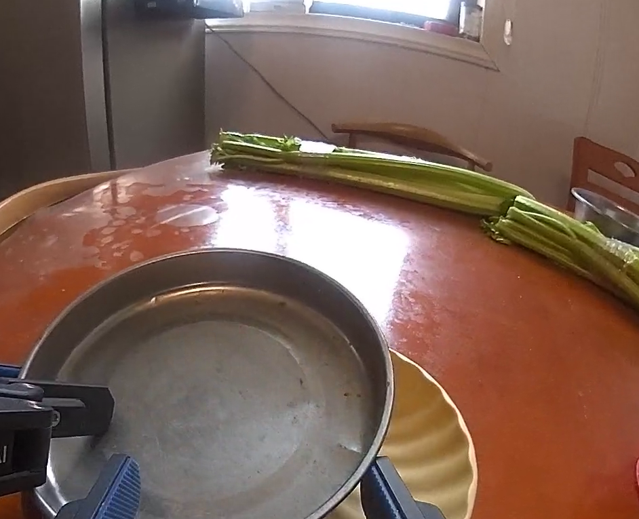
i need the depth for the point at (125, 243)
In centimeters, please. 32.7 cm from the camera.
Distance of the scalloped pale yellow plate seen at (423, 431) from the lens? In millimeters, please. Estimated at 150 mm.
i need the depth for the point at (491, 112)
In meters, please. The point at (491, 112) sits about 1.230 m away.
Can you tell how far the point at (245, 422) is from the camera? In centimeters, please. 14.2 cm.
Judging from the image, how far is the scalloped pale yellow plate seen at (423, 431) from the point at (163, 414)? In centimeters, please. I'd say 10.2 cm.
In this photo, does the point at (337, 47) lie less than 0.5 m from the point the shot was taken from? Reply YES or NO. NO
